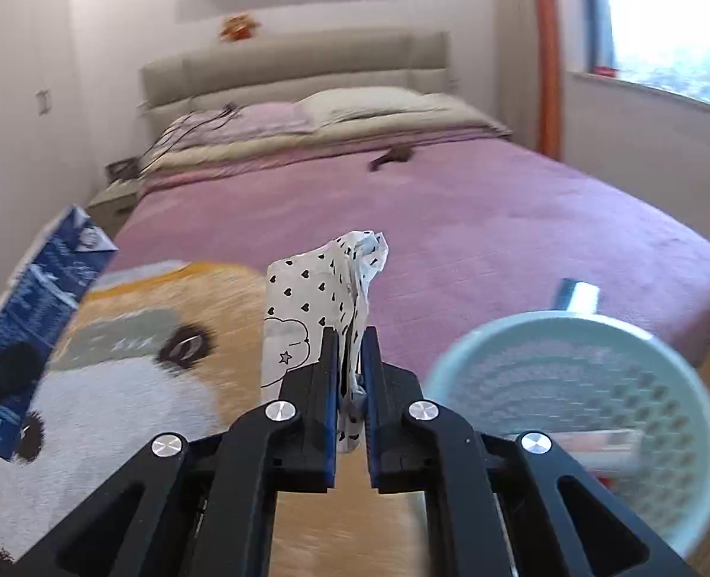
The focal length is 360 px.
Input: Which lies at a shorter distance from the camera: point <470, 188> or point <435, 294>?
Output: point <435, 294>
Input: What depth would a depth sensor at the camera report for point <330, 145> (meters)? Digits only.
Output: 1.47
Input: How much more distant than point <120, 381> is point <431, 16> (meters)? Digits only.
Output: 1.66
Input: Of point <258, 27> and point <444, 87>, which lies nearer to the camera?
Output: point <258, 27>
